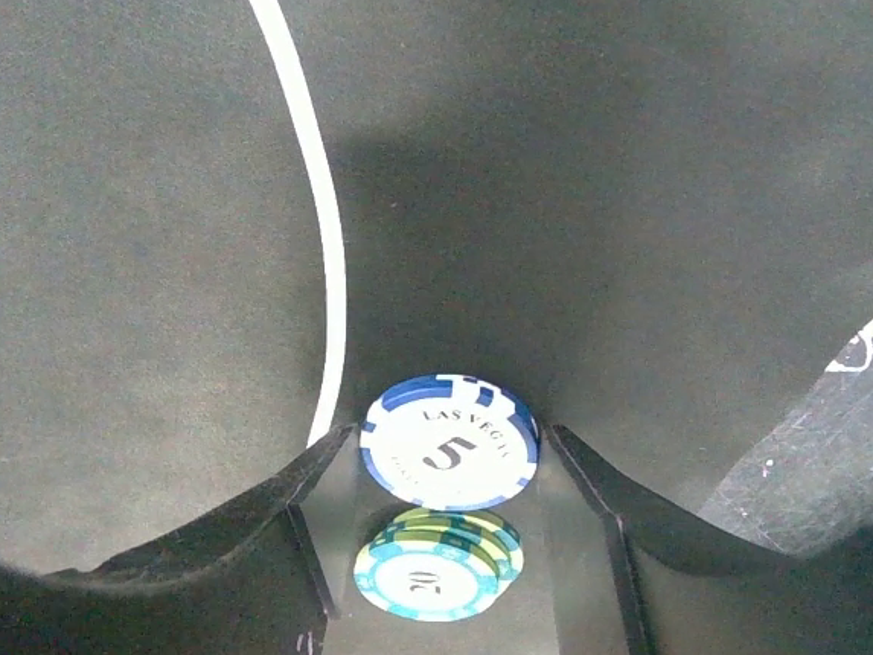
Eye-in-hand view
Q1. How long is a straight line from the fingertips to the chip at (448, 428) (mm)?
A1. 5

